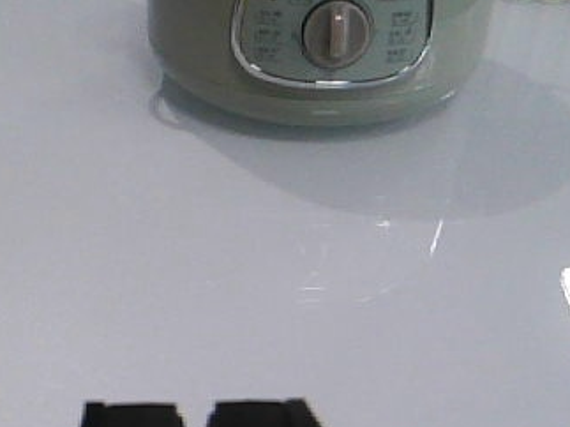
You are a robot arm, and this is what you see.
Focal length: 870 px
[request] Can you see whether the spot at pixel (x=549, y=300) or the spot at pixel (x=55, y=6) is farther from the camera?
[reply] spot at pixel (x=55, y=6)
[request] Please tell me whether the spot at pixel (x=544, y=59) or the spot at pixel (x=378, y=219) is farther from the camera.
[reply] spot at pixel (x=544, y=59)
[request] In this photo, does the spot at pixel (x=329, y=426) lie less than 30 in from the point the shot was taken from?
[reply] yes
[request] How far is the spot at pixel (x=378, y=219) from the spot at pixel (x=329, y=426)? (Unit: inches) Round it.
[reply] 7
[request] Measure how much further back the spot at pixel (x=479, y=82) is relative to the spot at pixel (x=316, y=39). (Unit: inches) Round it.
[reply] 6
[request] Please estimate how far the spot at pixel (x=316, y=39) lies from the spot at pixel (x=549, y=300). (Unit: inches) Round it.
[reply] 8
